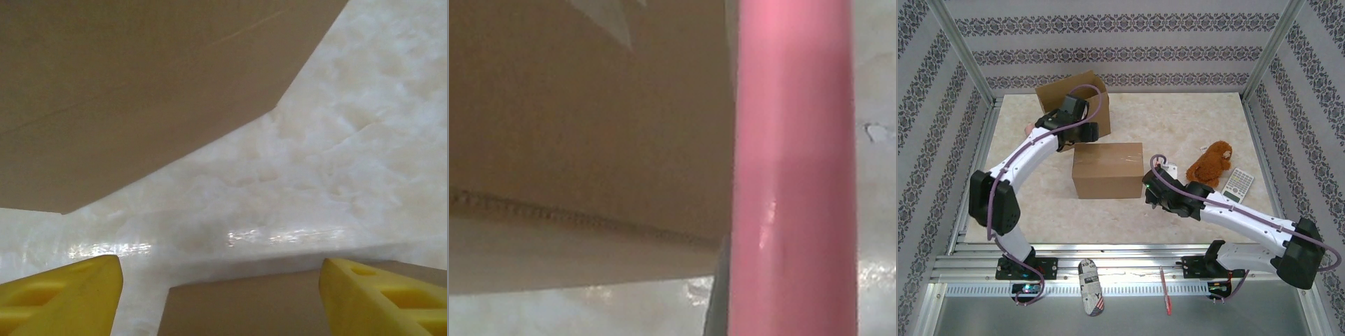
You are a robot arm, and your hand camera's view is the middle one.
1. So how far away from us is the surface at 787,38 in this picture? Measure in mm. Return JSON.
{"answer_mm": 59}
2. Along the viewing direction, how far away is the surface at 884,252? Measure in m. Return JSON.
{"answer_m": 0.203}
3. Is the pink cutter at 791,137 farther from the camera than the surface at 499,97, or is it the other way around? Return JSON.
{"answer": "surface at 499,97"}
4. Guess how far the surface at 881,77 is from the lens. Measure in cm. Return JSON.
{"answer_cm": 21.4}
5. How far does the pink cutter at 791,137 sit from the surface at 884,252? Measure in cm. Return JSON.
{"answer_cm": 16.3}
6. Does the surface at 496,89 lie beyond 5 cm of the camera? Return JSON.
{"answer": true}
